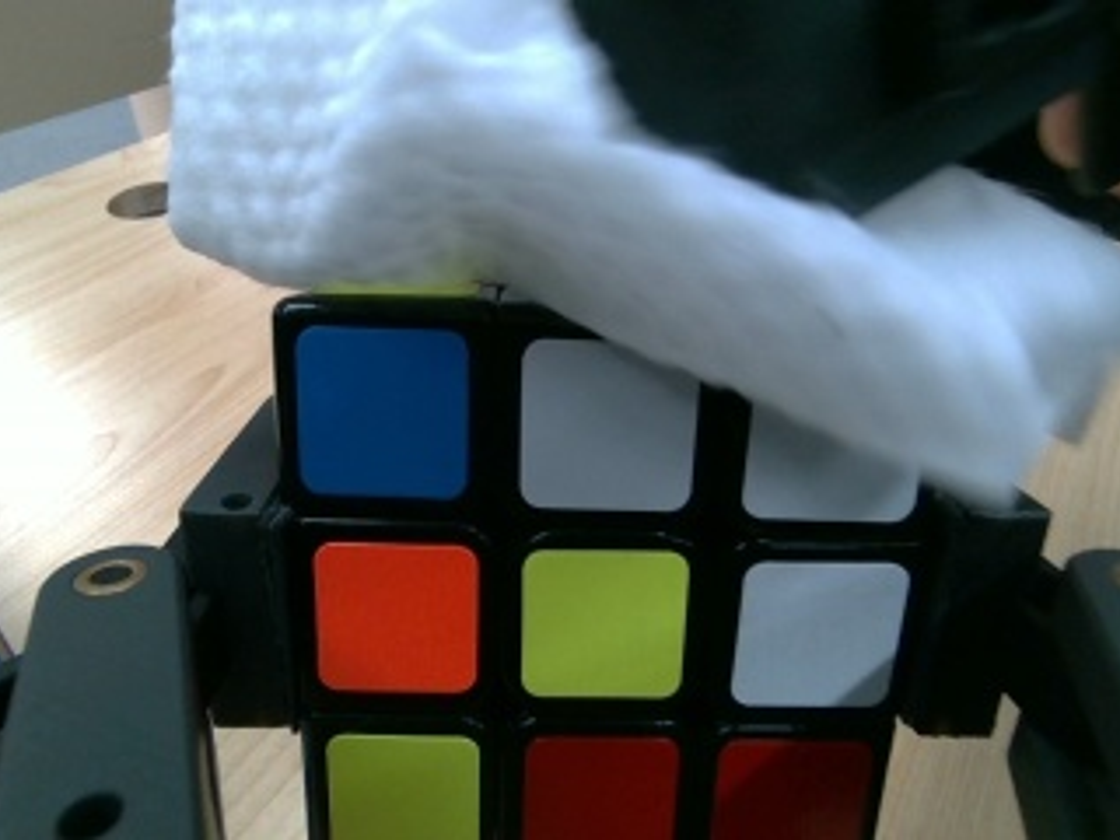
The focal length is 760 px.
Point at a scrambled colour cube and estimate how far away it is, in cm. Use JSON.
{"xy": [600, 579], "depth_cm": 7.5}
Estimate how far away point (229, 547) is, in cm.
7.3
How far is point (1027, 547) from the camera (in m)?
0.072
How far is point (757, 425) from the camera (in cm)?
7.2
